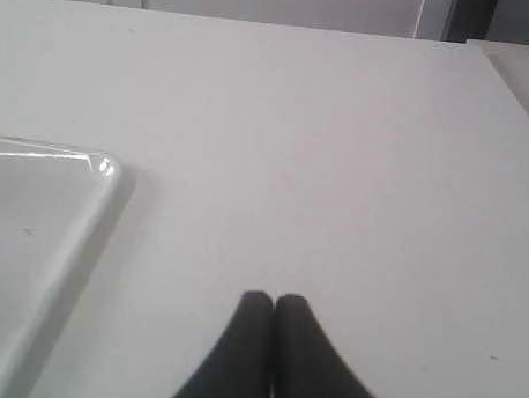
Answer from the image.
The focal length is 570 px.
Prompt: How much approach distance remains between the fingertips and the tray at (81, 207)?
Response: Roughly 267 mm.

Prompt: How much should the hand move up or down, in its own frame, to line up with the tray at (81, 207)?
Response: Down: 84 mm.

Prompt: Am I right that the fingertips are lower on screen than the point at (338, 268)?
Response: Yes.

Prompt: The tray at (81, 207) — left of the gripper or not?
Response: yes

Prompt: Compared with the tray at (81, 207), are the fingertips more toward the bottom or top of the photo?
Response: Bottom.

